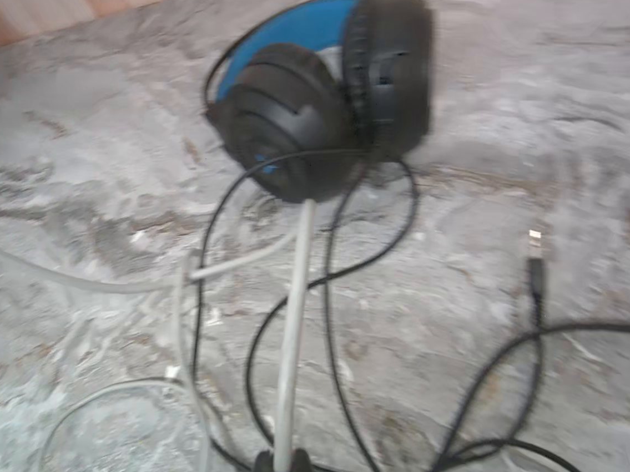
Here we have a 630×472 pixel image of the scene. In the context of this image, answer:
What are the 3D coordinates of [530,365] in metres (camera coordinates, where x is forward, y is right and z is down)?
(0.210, 0.115, 0.066)

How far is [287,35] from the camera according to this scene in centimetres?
35.9

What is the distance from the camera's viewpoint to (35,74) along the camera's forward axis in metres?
0.533

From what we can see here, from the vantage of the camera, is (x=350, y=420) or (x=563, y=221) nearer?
(x=350, y=420)

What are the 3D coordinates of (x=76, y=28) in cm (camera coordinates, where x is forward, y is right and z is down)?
(57.0, -37.8, -30.6)

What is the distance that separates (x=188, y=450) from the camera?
224 millimetres

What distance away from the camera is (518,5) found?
1.146ft

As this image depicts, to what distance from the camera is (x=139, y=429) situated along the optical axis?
0.776 ft

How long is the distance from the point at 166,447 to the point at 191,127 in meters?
0.280

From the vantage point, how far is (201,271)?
28.7cm

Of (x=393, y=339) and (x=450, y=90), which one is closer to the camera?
(x=393, y=339)

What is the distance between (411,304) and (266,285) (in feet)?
0.333

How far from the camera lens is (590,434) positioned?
190 millimetres

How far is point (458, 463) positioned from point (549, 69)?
0.896 feet

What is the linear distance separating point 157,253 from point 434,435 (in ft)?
0.795

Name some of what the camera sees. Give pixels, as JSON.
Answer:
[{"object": "smooth grey-white cable", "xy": [295, 307]}]

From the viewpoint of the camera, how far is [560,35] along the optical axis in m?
0.321

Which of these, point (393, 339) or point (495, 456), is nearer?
point (495, 456)
